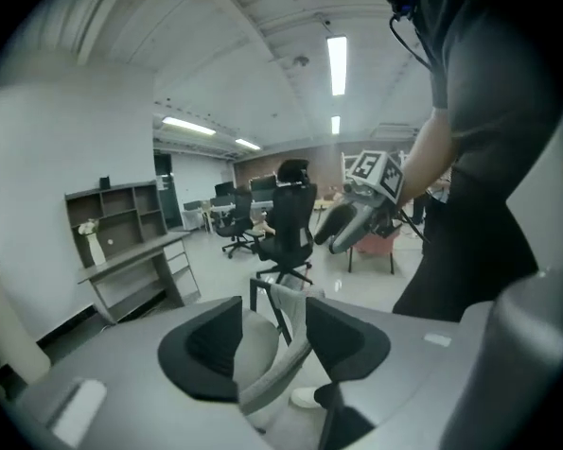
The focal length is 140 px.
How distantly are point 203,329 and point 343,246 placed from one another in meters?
0.22

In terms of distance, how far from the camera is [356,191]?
0.827ft

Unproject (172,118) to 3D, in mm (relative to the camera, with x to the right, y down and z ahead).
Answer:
(-1753, -1787, 1657)

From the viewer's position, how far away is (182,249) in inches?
46.74

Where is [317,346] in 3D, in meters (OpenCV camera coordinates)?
(0.023, 0.074, 0.070)

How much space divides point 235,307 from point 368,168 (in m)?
0.28

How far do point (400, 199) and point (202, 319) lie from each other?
0.31 meters

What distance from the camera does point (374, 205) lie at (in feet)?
0.70

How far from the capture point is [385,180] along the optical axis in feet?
0.65

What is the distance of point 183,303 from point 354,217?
5.427ft

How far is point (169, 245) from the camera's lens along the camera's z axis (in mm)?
1061

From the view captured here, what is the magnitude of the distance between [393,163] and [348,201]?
0.11 m

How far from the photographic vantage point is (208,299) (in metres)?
1.30

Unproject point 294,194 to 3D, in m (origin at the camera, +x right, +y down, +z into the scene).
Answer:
(0.099, -0.230, 1.049)

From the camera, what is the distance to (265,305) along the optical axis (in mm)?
1172

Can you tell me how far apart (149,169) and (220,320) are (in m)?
1.90

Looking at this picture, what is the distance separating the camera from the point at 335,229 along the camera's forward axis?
28.8 cm

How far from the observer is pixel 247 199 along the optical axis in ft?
7.78
